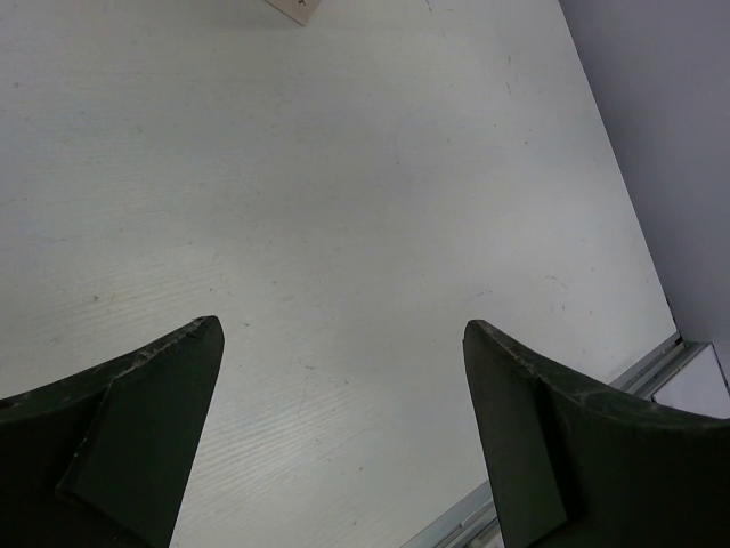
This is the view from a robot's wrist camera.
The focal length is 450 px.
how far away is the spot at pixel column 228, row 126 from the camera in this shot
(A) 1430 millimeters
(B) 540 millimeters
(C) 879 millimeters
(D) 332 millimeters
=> (D) 332 millimeters
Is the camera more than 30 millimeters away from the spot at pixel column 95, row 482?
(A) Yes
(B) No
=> (A) Yes
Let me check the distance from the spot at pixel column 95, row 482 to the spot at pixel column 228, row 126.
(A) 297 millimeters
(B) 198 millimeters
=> (A) 297 millimeters
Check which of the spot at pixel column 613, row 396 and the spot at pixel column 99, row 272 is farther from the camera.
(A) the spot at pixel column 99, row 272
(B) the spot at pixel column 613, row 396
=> (A) the spot at pixel column 99, row 272
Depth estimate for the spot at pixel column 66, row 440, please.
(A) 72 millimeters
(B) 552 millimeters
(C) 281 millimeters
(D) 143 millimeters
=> (A) 72 millimeters
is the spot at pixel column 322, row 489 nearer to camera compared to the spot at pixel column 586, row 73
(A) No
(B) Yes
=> (B) Yes
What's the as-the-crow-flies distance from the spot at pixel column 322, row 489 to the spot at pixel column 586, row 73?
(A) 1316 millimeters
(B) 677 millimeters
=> (B) 677 millimeters
